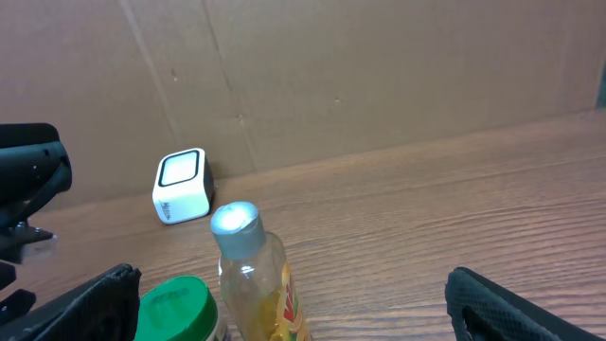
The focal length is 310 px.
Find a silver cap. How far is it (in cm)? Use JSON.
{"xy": [237, 225], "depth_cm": 18.3}
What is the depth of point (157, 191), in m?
0.52
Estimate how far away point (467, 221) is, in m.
0.38
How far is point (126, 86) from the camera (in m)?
0.60
